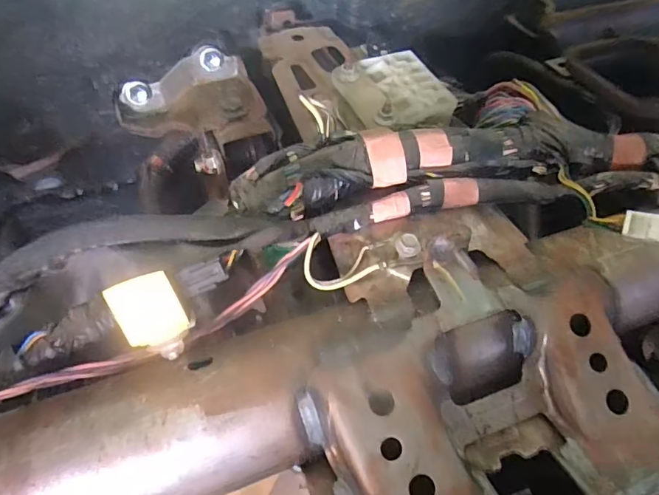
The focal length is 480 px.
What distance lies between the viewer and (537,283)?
0.823 ft

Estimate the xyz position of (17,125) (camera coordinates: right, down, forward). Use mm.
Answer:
(-233, -91, 362)

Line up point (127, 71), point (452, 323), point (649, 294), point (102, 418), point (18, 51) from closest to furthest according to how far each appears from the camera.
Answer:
point (102, 418) → point (452, 323) → point (649, 294) → point (18, 51) → point (127, 71)

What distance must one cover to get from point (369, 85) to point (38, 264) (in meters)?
0.243

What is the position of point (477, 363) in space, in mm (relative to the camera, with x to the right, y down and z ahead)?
(75, 58, 238)

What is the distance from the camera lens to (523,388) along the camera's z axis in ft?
0.807

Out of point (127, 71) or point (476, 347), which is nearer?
point (476, 347)

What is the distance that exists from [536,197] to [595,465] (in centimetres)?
14.8

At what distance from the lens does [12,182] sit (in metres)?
0.415

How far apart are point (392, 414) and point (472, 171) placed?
0.475 ft

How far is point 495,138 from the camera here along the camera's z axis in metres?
0.276

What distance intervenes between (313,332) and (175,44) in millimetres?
254

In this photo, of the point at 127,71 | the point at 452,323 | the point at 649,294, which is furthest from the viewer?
the point at 127,71

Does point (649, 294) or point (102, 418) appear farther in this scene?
point (649, 294)

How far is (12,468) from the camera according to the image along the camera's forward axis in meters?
0.194

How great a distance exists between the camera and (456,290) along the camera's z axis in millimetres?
242

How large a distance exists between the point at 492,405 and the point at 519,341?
36 mm

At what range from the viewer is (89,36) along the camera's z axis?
31.9 centimetres

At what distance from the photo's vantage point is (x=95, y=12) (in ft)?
1.022

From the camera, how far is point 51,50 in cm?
31.9

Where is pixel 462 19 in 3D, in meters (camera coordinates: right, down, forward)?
(0.126, -0.216, 0.448)

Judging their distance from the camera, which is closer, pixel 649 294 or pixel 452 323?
pixel 452 323

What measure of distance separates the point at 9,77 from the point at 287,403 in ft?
0.951
